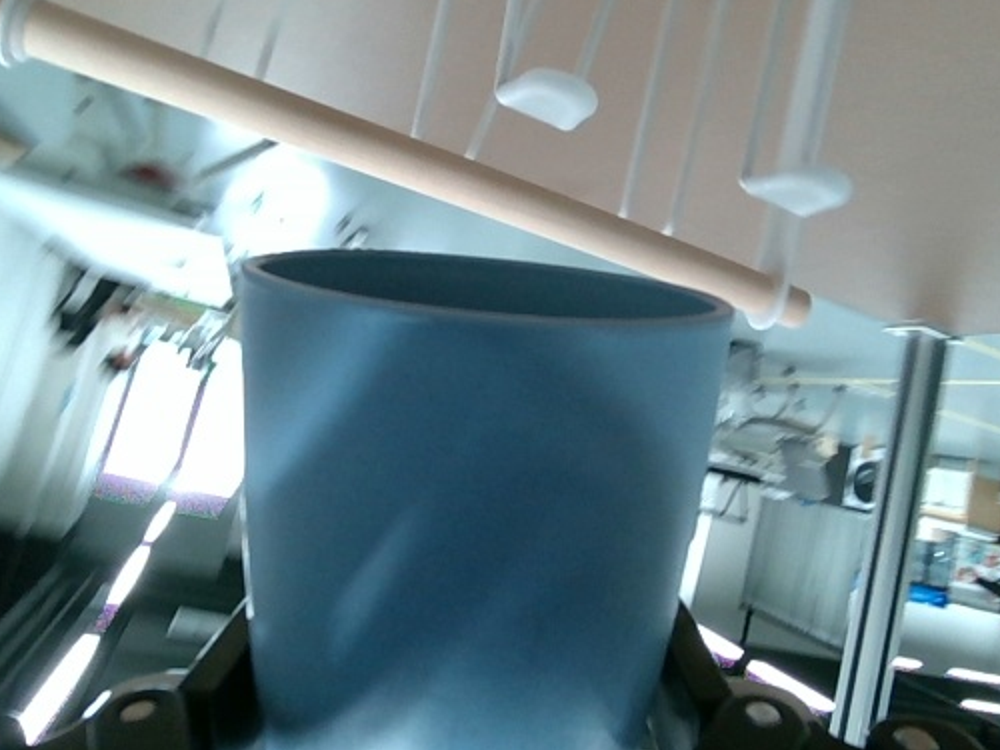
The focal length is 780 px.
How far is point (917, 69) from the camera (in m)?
0.394
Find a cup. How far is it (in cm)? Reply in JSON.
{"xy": [473, 513], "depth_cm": 9.3}
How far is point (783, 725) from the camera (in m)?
0.105
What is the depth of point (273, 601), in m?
0.107
